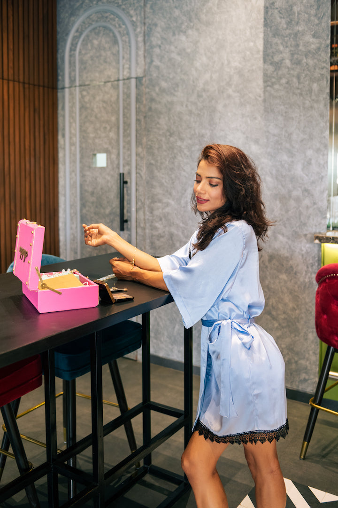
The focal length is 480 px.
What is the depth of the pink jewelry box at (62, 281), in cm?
161.0
